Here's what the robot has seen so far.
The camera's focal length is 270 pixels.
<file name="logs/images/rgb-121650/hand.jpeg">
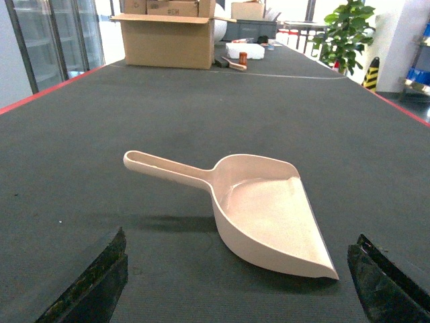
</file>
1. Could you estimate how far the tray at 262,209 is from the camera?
42.9 centimetres
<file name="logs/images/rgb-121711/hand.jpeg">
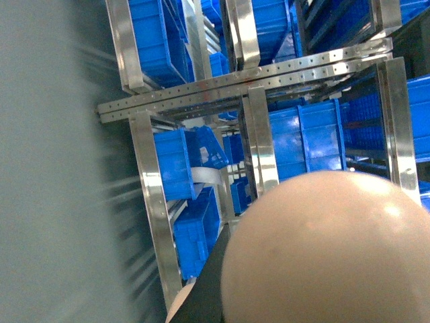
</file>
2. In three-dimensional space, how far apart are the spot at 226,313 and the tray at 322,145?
120.4 centimetres
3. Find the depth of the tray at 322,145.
118.0 centimetres
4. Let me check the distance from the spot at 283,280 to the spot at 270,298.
0.5 centimetres
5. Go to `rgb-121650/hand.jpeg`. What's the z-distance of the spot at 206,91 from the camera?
105.0 centimetres
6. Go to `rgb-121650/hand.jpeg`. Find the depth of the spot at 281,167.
50.2 centimetres
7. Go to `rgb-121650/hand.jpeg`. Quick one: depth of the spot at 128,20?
125.3 centimetres
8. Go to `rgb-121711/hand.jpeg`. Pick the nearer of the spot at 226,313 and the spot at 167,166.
the spot at 226,313
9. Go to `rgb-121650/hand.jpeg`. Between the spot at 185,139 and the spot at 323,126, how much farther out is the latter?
12.0 centimetres
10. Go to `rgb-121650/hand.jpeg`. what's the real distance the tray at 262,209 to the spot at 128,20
122.8 centimetres
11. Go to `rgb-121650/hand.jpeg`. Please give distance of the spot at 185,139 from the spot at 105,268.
59.5 centimetres
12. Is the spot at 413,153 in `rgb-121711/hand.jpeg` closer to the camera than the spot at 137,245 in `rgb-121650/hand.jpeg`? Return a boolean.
false
